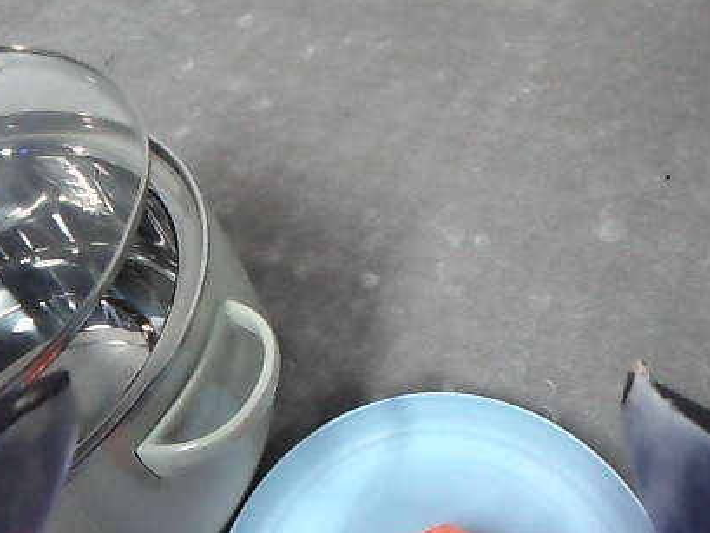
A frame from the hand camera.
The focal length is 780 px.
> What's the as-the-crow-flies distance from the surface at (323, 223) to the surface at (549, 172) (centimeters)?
They're about 14.9 cm apart.
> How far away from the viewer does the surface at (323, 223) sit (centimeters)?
It's 50.9 cm away.
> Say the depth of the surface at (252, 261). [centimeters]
About 49.9 cm from the camera.
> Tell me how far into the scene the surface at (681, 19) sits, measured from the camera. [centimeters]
About 57.2 cm.
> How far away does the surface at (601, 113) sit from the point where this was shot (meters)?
Roughly 0.527 m.
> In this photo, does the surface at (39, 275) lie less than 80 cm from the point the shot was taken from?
yes
